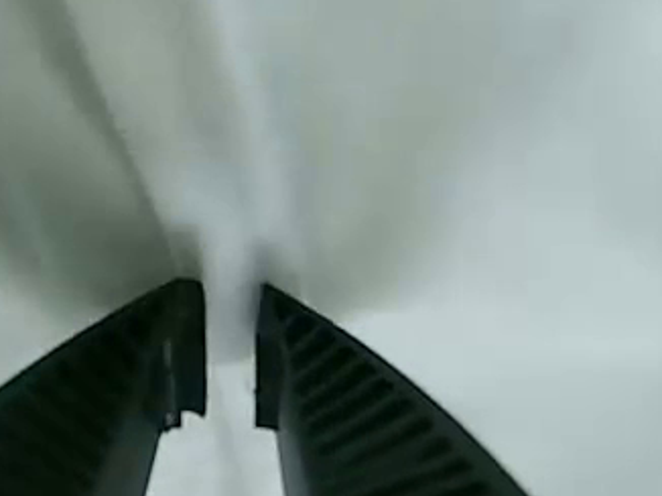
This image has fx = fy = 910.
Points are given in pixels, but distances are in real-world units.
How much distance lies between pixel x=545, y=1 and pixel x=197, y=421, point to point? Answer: 7cm
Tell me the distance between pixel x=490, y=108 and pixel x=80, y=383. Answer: 6cm
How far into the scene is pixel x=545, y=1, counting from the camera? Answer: 11cm
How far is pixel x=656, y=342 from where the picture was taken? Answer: 14cm
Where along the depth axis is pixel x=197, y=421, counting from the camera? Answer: 13cm
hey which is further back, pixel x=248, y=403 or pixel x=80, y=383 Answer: pixel x=248, y=403
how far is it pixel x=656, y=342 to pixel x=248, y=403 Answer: 6cm
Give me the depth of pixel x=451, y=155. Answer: 12cm
